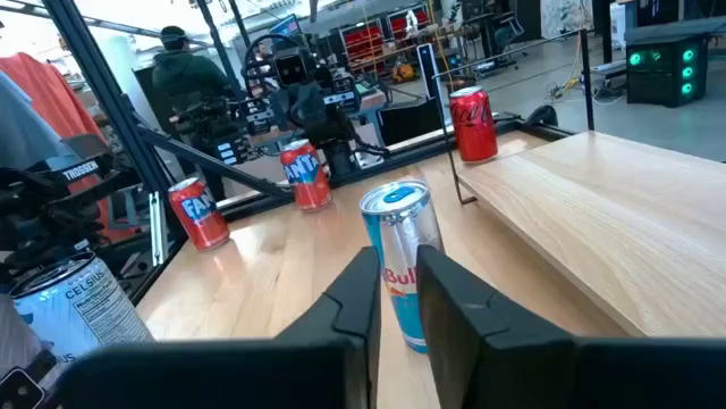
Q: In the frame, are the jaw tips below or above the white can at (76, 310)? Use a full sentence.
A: In the frame, the jaw tips are above the white can at (76, 310).
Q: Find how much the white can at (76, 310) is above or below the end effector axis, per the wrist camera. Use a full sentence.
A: In the wrist camera image, the vertical offset of the white can at (76, 310) from the gripper's pointing line is 10.4 centimetres down.
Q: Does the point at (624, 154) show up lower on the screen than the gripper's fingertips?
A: No.
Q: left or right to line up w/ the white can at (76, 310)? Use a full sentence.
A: With the gripper as reference, the white can at (76, 310) sits to the left.
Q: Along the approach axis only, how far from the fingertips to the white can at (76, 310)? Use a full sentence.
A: The forward offset of the white can at (76, 310) from the gripper's fingertips along the tool axis is 12.0 centimetres.
